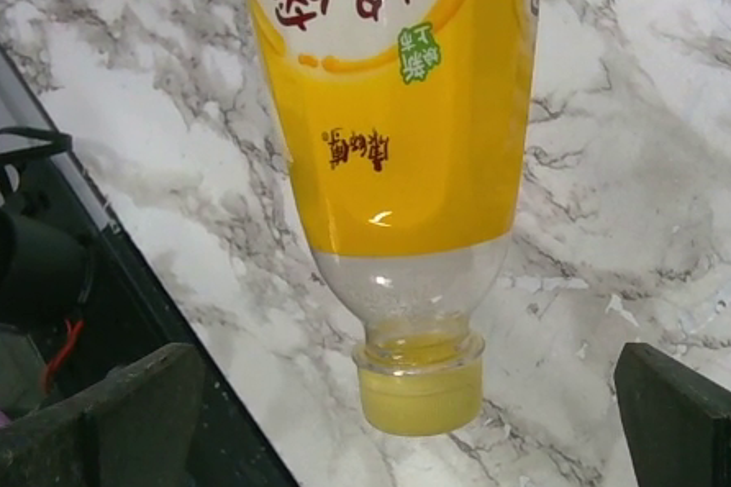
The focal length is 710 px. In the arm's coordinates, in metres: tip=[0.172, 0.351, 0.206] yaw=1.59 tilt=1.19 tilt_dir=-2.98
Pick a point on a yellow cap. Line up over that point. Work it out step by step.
Yellow cap: pixel (418, 404)
Spot straight below the gripper: (414, 362)
Gap right in the picture ≈ -0.001 m
Gap up in the picture ≈ -0.009 m
Picture right, in the arm's axes = (cos(yaw), sin(yaw)) = (cos(1.59), sin(1.59)) = (-0.019, 1.000)
Picture up, in the arm's axes = (-sin(yaw), cos(yaw)) = (-1.000, -0.019)
Move = gap right * picture right + gap up * picture up = -0.001 * (-0.019, 1.000) + (-0.009) * (-1.000, -0.019) = (0.009, -0.001) m
Target = tip + move = (0.172, 0.351) + (0.009, -0.001) = (0.181, 0.350) m
Distance to move = sqrt(0.009^2 + (-0.001)^2) = 0.009 m
Lined up before the move (within 0.02 m)? 0.009 < 0.02, so yes
